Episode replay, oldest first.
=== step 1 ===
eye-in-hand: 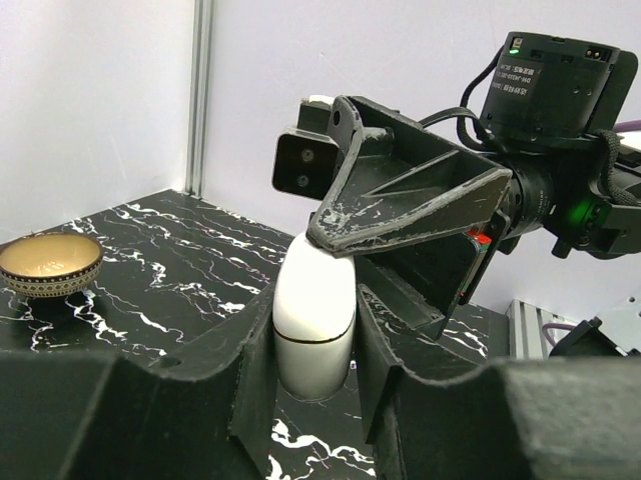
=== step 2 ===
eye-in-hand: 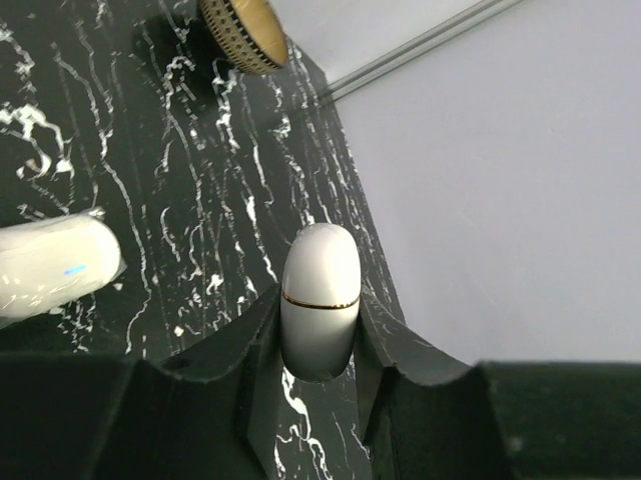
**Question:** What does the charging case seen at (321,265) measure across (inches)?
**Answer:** 0.9

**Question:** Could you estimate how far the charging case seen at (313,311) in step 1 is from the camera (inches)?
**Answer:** 4.0

